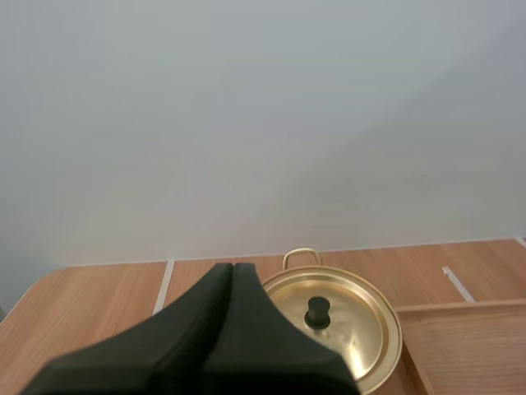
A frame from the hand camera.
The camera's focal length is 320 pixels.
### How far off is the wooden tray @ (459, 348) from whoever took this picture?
37.8 cm

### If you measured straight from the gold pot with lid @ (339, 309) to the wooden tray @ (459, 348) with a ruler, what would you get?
16.2 cm

